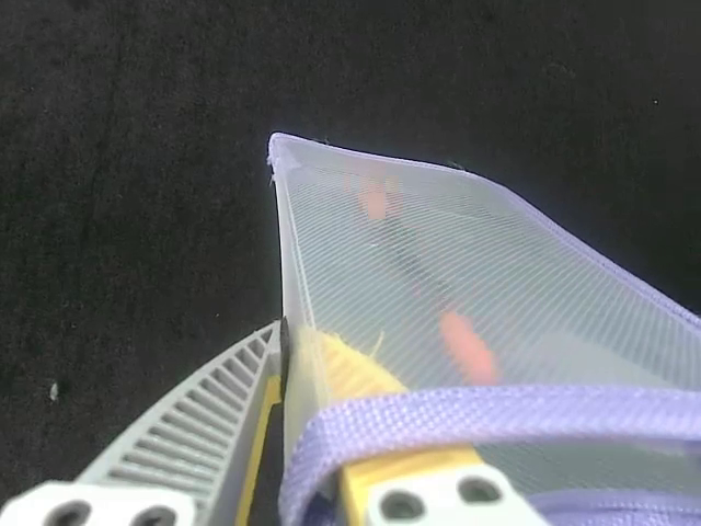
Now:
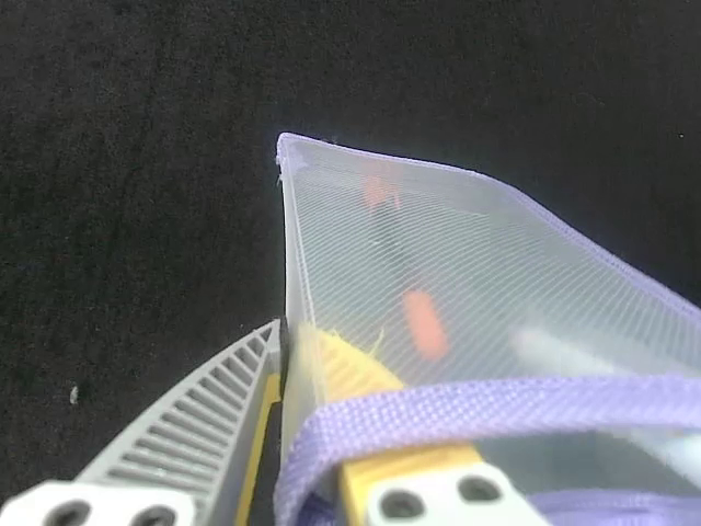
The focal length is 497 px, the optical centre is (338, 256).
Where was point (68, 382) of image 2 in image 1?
[47, 380]
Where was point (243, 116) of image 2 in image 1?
[208, 107]
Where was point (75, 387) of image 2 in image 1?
[54, 384]
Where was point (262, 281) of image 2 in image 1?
[235, 271]
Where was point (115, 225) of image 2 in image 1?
[85, 222]
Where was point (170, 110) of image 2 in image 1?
[133, 104]
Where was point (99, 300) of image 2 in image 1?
[73, 298]
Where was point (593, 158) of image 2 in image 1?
[564, 131]
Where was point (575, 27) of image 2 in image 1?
out of view
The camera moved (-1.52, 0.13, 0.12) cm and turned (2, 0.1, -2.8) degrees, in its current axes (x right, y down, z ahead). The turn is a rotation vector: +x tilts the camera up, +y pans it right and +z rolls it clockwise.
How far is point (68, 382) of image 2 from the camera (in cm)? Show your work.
In image 1: (47, 380)
Lens distortion: small
With the camera's turn undone = (47, 380) rotated by (-2, -0.1, 2.8) degrees = (37, 384)
Shift in x = 37 - 68 = -31 px
Pixels from centre = 37 - 338 = -301 px
Depth = (focal length · move right - pixels from centre · move ahead) / shift = (497 · (-1.52) - (-301) · 0.12) / (-31) = (-755.44 - (-36.12)) / (-31) = -719.32 / (-31) = 23.2 cm
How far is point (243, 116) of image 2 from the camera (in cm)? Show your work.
In image 1: (208, 107)
Lens distortion: small
With the camera's turn undone = (208, 107) rotated by (-2, -0.1, 2.8) degrees = (215, 120)
Shift in x = 215 - 243 = -28 px
Pixels from centre = 215 - 338 = -123 px
Depth = (focal length · move right - pixels from centre · move ahead) / shift = (497 · (-1.52) - (-123) · 0.12) / (-28) = (-755.44 - (-14.76)) / (-28) = -740.68 / (-28) = 26.5 cm
